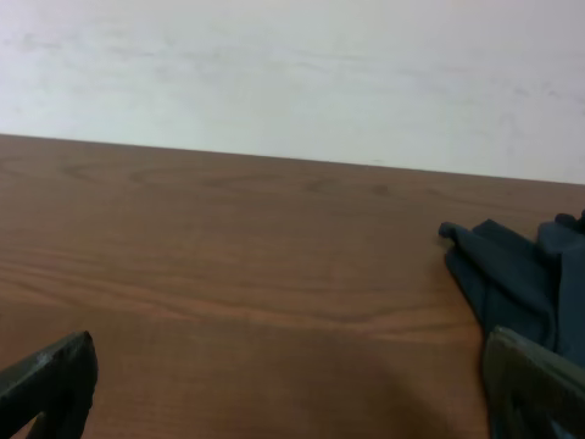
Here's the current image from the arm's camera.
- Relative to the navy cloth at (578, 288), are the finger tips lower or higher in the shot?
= lower
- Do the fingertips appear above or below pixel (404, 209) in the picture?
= below
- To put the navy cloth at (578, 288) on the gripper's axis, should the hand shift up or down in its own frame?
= down
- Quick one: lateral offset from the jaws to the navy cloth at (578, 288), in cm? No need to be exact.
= right by 23
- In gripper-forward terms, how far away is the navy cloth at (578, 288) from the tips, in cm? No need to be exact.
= 19
